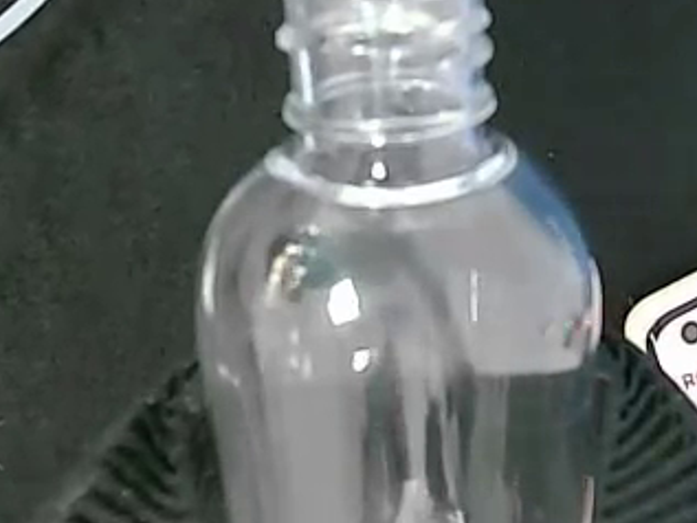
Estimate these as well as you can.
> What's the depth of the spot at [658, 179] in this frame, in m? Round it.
The camera is 0.22 metres from the spot at [658, 179].
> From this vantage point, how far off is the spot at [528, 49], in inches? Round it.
About 8 inches from the camera.
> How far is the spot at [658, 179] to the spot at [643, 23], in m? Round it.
About 0.03 metres apart.
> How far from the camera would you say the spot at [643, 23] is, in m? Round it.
I'd estimate 0.21 metres.
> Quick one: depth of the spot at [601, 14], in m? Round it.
Roughly 0.21 metres.
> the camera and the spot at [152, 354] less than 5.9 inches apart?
no
